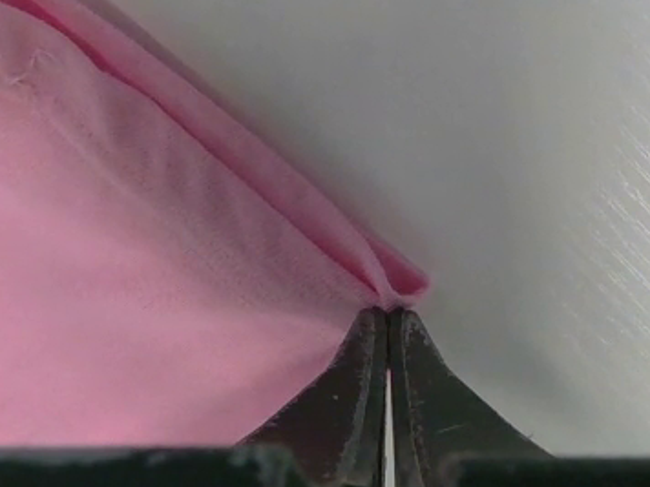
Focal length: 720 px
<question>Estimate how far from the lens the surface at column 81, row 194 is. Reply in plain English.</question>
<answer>The camera is 164 millimetres from the surface at column 81, row 194.</answer>
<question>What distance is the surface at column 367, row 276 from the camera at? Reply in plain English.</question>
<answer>Roughly 157 millimetres.</answer>
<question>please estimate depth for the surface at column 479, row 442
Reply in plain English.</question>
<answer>Its depth is about 80 millimetres.</answer>
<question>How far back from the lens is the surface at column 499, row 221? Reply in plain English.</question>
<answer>Approximately 140 millimetres.</answer>
